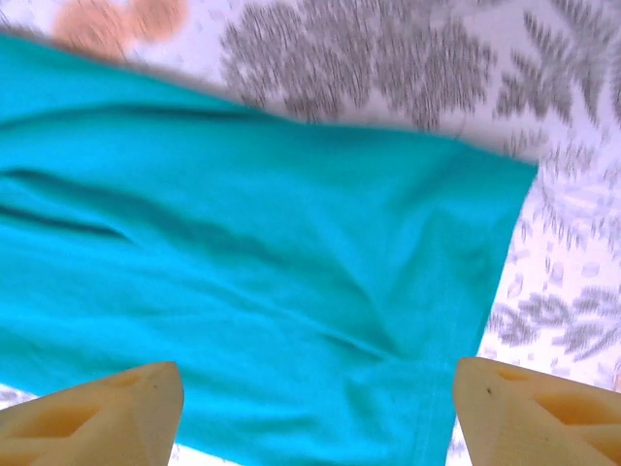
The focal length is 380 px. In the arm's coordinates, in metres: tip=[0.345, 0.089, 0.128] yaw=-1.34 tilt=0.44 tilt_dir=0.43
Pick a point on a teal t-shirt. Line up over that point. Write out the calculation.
Teal t-shirt: at (311, 267)
Going straight down, the gripper lands at: (334, 297)
Offset right in the image ≈ -0.012 m
Offset up in the image ≈ 0.016 m
Image right, in the arm's axes = (cos(yaw), sin(yaw)) = (cos(-1.34), sin(-1.34)) = (0.229, -0.973)
Image up, in the arm's axes = (-sin(yaw), cos(yaw)) = (0.973, 0.229)
Move = offset right · image right + offset up · image up = -0.012 · (0.229, -0.973) + 0.016 · (0.973, 0.229) = (0.013, 0.015) m
Goal = tip + move = (0.345, 0.089) + (0.013, 0.015) = (0.358, 0.104) m
Length of the move = √(0.013² + 0.015²) = 0.01985 m
Lined up already (within 0.02 m)? 0.01985 < 0.02, so yes
